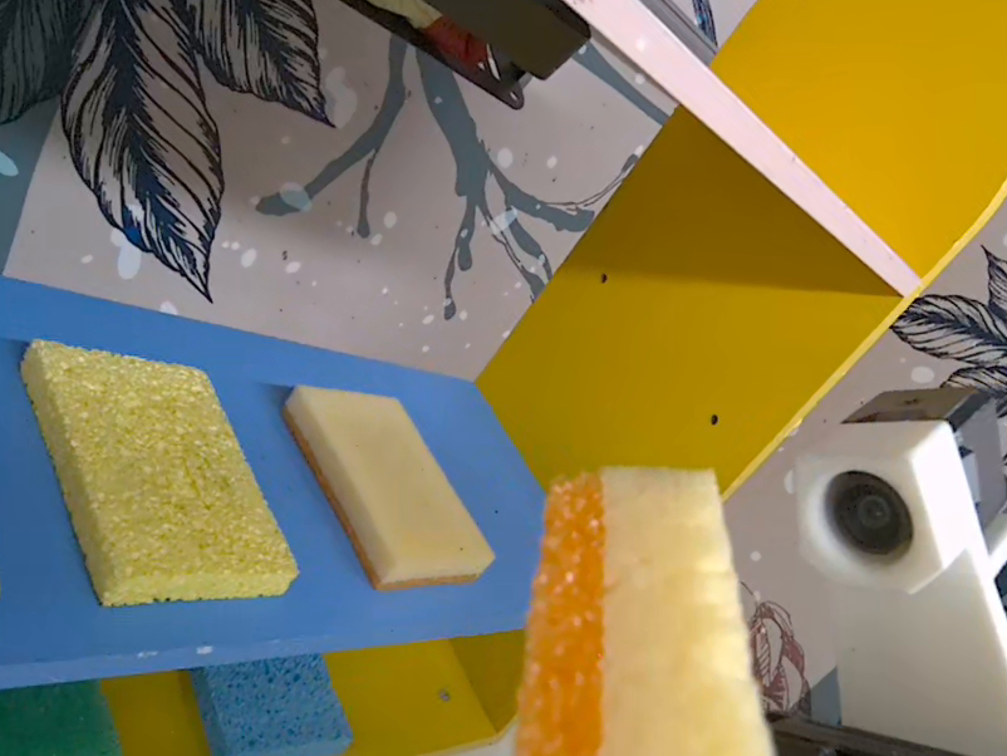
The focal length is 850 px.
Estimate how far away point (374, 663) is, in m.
0.57
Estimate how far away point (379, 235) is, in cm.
73.2
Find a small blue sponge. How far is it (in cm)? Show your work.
Location: (270, 713)
Endpoints: (203, 723), (339, 700)
Span in pixels = √((339 - 203)² + (723 - 700)²) = 138 px
Physical span ≈ 7.5 cm
Distance from the camera = focal length × physical span / span in pixels = 850 × 7.5 / 138 = 46.2 cm
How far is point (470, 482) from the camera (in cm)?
53.4
